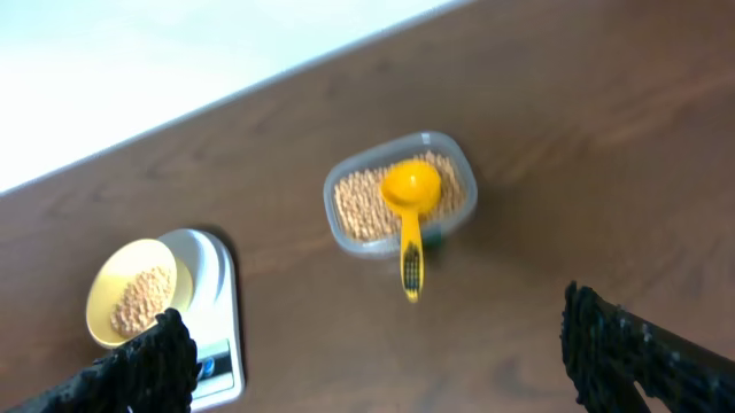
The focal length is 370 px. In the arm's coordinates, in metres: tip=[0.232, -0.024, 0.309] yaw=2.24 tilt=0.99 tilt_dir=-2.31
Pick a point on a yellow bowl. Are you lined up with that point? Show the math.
Yellow bowl: at (146, 254)
Going straight down, the gripper lands at: (443, 406)
Offset right in the image ≈ -0.338 m
Offset up in the image ≈ 0.163 m
Image right, in the arm's axes = (cos(yaw), sin(yaw)) = (cos(2.24), sin(2.24)) = (-0.620, 0.784)
Image up, in the arm's axes = (-sin(yaw), cos(yaw)) = (-0.784, -0.620)
Move = offset right · image right + offset up · image up = -0.338 · (-0.620, 0.784) + 0.163 · (-0.784, -0.620) = (0.082, -0.366) m
New position = tip + move = (0.232, -0.024) + (0.082, -0.366) = (0.314, -0.390) m
Distance to move = √(0.082² + (-0.366)²) = 0.375 m
Lined up (within 0.02 m)? 0.375 ≥ 0.02, so no
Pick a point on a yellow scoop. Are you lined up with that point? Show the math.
Yellow scoop: at (411, 182)
Going straight down, the gripper lands at: (443, 406)
Offset right in the image ≈ -0.008 m
Offset up in the image ≈ 0.217 m
Image right, in the arm's axes = (cos(yaw), sin(yaw)) = (cos(2.24), sin(2.24)) = (-0.620, 0.784)
Image up, in the arm's axes = (-sin(yaw), cos(yaw)) = (-0.784, -0.620)
Move = offset right · image right + offset up · image up = -0.008 · (-0.620, 0.784) + 0.217 · (-0.784, -0.620) = (-0.165, -0.141) m
New position = tip + move = (0.232, -0.024) + (-0.165, -0.141) = (0.067, -0.165) m
Distance to move = √((-0.165)² + (-0.141)²) = 0.217 m
Lined up (within 0.02 m)? 0.217 ≥ 0.02, so no
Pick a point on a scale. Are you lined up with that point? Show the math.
Scale: at (195, 246)
Going straight down, the gripper lands at: (443, 406)
Offset right in the image ≈ -0.292 m
Offset up in the image ≈ 0.181 m
Image right, in the arm's axes = (cos(yaw), sin(yaw)) = (cos(2.24), sin(2.24)) = (-0.620, 0.784)
Image up, in the arm's axes = (-sin(yaw), cos(yaw)) = (-0.784, -0.620)
Move = offset right · image right + offset up · image up = -0.292 · (-0.620, 0.784) + 0.181 · (-0.784, -0.620) = (0.039, -0.341) m
New position = tip + move = (0.232, -0.024) + (0.039, -0.341) = (0.271, -0.365) m
Distance to move = √(0.039² + (-0.341)²) = 0.343 m
Lined up (within 0.02 m)? 0.343 ≥ 0.02, so no
